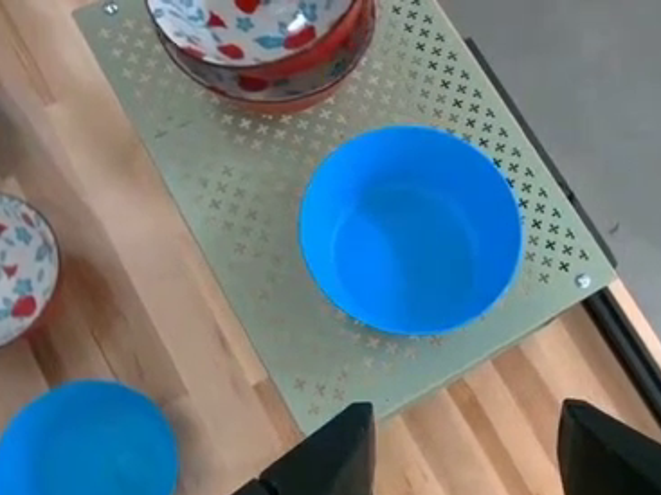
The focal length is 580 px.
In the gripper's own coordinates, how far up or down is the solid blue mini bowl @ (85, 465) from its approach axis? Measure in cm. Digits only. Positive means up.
-19.0
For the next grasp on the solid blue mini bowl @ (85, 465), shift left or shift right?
left
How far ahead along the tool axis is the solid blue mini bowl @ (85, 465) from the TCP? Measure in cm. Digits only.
26.5
